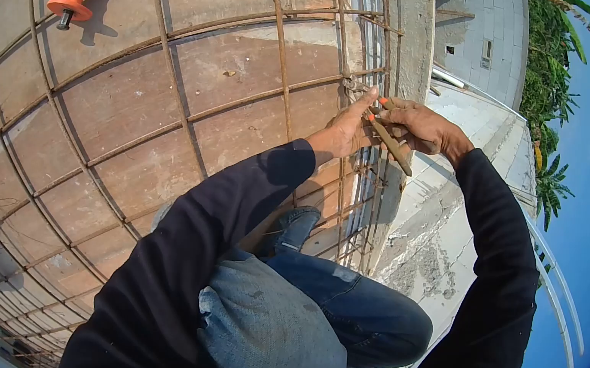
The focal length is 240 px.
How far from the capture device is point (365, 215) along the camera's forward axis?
0.833 meters

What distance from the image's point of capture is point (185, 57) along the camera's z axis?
284 millimetres

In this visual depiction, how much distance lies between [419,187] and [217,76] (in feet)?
4.781

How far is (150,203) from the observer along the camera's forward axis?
14.53 inches

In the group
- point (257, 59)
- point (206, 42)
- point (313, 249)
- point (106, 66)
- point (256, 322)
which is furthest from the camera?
point (313, 249)

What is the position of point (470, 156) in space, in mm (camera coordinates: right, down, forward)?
(242, -35, 257)

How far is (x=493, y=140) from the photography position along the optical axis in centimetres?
197.8

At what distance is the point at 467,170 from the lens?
26.1cm

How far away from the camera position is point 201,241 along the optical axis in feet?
0.690

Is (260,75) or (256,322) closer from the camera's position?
(256,322)

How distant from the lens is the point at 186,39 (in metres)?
0.270

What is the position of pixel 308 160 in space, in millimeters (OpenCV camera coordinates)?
(19, -35, 345)

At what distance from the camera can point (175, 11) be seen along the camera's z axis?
0.769 ft

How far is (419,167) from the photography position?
1585 mm

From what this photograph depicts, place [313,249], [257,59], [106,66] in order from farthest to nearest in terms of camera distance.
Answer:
[313,249] > [257,59] > [106,66]

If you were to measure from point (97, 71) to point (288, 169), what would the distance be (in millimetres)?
319

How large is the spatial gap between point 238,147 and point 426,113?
322mm

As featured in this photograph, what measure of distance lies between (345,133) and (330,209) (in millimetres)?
356

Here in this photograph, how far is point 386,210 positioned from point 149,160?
666 mm

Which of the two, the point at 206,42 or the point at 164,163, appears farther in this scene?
the point at 164,163

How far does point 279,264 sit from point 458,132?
17.02 inches

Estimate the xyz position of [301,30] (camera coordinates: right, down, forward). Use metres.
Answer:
(0.014, -0.275, 0.359)

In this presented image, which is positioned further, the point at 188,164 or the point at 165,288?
the point at 188,164
